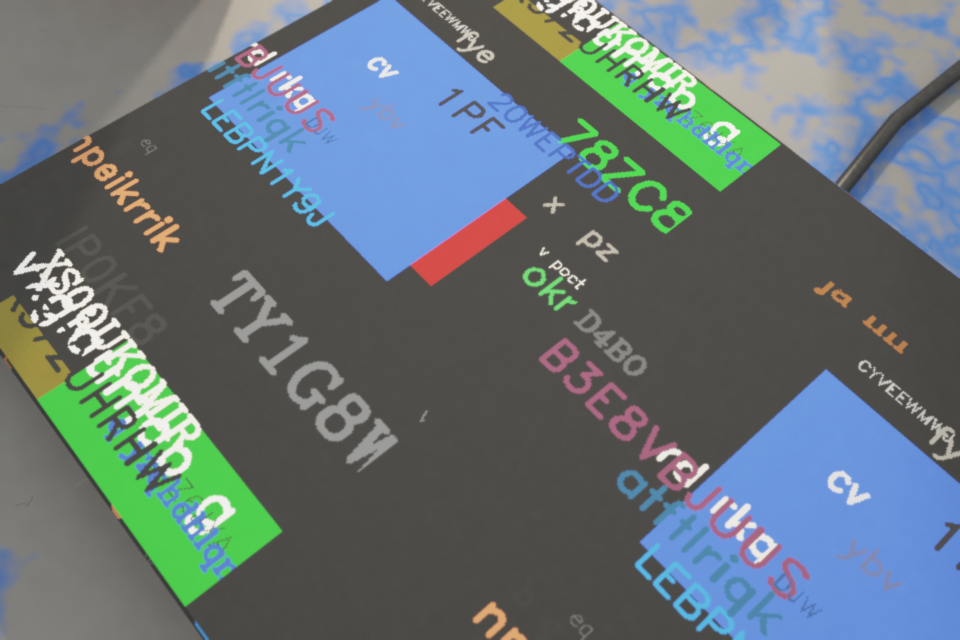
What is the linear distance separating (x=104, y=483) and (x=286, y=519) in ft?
0.12

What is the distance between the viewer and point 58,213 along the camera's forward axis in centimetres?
21.1

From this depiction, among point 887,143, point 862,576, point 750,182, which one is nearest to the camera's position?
point 862,576

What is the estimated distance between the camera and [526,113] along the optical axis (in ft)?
0.75

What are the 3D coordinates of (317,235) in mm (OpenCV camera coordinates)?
(-36, -19, 209)

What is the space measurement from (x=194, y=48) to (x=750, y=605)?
0.21m

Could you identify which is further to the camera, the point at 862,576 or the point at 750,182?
the point at 750,182

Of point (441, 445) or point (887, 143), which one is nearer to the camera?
point (441, 445)

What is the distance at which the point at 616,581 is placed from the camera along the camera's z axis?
0.17 meters

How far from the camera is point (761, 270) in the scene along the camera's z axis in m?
0.21

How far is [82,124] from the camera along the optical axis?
259 mm

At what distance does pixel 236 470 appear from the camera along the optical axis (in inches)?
7.16

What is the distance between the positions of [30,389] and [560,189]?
0.391 ft

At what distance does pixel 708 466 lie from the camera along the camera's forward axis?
0.18 m

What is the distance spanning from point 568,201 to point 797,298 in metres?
0.05

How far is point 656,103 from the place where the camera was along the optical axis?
0.759 ft

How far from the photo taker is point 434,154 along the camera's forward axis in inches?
8.73

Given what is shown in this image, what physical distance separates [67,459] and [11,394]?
2.2cm

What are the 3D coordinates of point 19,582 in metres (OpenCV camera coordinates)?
(-0.095, 0.054, 0.197)

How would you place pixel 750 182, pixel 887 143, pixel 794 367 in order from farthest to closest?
pixel 887 143 → pixel 750 182 → pixel 794 367

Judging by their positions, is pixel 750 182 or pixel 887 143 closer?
pixel 750 182

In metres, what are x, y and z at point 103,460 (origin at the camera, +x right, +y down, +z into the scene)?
(-0.072, 0.027, 0.182)

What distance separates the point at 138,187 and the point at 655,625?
0.472 ft
